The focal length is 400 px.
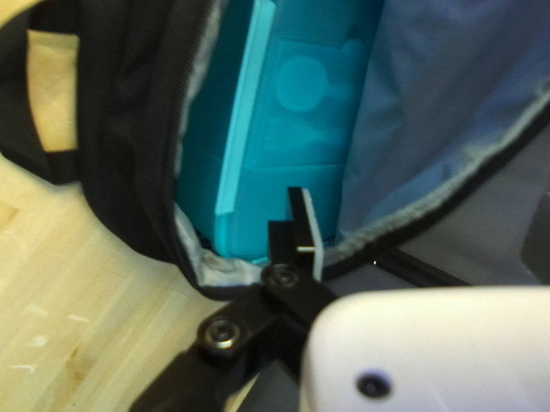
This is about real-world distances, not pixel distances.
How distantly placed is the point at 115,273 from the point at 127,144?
13.1 cm

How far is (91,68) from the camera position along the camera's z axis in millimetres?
256

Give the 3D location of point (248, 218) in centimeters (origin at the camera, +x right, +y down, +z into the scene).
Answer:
(-1.9, 0.8, 27.3)

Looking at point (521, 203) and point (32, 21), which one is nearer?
point (32, 21)

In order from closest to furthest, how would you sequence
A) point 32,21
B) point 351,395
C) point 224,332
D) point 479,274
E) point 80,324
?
point 351,395 → point 224,332 → point 32,21 → point 80,324 → point 479,274

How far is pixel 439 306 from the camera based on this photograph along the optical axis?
7.8 cm

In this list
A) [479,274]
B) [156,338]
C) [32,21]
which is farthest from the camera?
[479,274]

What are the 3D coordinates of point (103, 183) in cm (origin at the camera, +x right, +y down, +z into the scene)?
(-12.5, -1.6, 28.8)

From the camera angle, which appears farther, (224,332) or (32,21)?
(32,21)

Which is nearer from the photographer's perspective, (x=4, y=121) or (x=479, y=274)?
(x=4, y=121)

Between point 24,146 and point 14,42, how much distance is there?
0.064 metres

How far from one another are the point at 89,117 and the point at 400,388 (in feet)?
0.870

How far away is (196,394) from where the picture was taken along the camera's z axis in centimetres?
8.4

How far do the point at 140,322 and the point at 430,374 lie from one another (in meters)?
0.362

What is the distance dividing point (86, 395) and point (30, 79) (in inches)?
11.16

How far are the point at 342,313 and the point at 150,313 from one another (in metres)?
0.349

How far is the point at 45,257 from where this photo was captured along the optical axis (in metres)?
0.295

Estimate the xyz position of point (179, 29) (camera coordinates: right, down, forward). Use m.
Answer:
(-0.047, -0.087, 0.194)

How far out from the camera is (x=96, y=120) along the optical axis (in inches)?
10.57

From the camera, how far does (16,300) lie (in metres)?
0.291

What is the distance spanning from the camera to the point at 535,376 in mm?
66

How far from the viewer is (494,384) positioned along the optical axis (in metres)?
0.065

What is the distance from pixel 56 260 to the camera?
303mm
